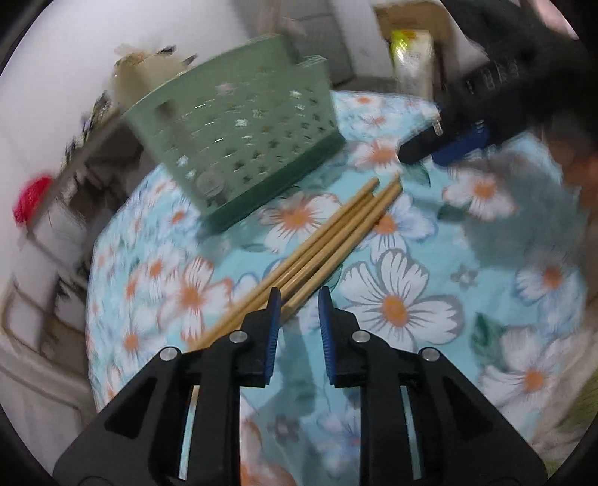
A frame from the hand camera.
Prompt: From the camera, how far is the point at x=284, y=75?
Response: Approximately 16.2 cm.

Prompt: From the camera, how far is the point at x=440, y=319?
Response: Approximately 9.5 cm.

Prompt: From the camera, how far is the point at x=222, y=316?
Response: Approximately 13.6 cm.

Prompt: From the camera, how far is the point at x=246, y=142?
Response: Approximately 18.1 cm.

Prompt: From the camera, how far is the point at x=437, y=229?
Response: Approximately 12.5 cm.

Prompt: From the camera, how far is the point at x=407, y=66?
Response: Approximately 99.1 cm.

